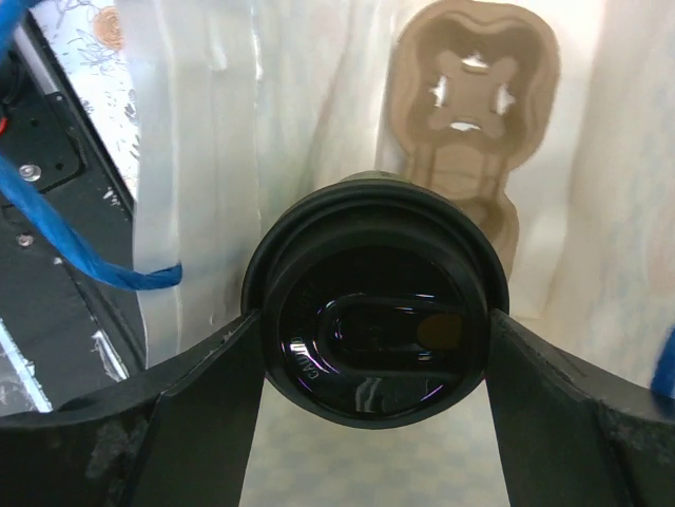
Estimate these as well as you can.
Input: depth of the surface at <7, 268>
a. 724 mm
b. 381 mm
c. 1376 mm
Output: b. 381 mm
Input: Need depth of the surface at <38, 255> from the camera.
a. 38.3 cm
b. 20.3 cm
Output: a. 38.3 cm
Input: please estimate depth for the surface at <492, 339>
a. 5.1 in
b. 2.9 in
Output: a. 5.1 in
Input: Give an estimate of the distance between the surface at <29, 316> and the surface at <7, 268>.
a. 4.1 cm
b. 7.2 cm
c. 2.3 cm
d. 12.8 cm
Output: a. 4.1 cm
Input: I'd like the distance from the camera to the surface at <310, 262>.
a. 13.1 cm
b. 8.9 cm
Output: a. 13.1 cm
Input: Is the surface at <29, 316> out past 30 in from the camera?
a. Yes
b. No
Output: b. No
